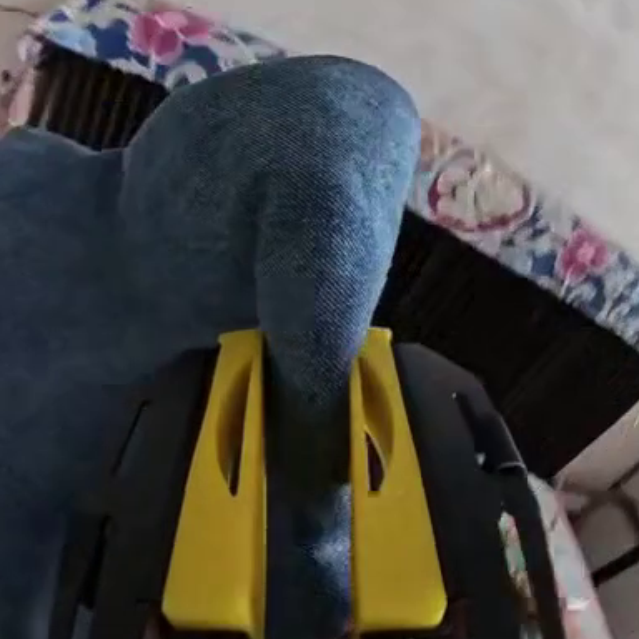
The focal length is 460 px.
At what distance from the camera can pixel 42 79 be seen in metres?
0.613

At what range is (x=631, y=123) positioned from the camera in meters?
0.817

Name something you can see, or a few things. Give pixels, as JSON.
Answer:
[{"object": "jeans", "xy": [65, 348]}]

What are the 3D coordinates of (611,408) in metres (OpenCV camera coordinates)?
(0.753, 0.222, 1.050)

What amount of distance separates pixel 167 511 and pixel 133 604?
1.7cm

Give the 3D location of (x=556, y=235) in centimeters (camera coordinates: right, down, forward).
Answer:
(43.8, -15.8, 79.3)

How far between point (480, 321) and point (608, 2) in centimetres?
69.5

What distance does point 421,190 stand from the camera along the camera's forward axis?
715 millimetres

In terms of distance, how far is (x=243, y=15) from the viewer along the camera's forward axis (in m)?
0.662

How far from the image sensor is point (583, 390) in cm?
100.3

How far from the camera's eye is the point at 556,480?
1233 millimetres

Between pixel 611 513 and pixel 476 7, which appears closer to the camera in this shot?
pixel 476 7

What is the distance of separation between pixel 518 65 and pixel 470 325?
50.0 centimetres

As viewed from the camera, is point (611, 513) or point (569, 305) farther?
point (611, 513)

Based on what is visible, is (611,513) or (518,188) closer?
(518,188)

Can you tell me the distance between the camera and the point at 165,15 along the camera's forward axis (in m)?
0.602

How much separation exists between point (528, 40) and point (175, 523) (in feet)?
3.085

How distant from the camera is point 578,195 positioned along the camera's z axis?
0.887 metres
